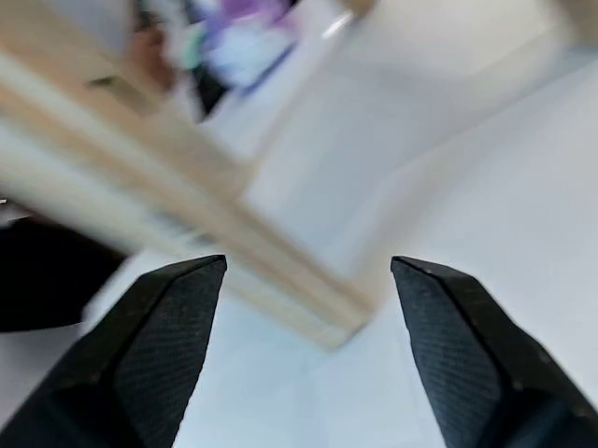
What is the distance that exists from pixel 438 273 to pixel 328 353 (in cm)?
9.8

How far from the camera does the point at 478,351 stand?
0.183 feet

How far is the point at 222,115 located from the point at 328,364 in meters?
0.371

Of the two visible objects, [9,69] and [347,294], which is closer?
[9,69]

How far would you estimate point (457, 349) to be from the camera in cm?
6.2

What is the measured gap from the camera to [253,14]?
30.7cm

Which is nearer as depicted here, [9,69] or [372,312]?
[9,69]

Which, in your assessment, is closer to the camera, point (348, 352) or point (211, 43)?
point (348, 352)

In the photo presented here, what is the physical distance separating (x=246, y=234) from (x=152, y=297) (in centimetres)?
5.2

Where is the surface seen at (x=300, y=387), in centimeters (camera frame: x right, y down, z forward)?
(-0.2, 8.0, 15.7)

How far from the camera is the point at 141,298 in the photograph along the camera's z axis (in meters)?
0.064

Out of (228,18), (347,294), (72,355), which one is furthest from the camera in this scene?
(228,18)

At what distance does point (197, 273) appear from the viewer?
8.0cm

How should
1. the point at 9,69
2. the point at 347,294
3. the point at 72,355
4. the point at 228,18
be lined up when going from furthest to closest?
the point at 228,18
the point at 347,294
the point at 9,69
the point at 72,355

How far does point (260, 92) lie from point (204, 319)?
332 millimetres

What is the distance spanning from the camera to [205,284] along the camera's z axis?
0.280ft

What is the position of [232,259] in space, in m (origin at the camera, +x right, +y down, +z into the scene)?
(-0.029, 0.006, 0.113)

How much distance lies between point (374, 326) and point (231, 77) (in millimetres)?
367

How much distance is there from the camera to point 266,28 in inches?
12.32

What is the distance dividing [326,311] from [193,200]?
0.078m

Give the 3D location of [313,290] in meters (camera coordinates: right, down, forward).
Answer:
(0.004, 0.022, 0.131)

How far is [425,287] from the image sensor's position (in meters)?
0.076

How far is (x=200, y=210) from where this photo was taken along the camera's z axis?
10.3 cm
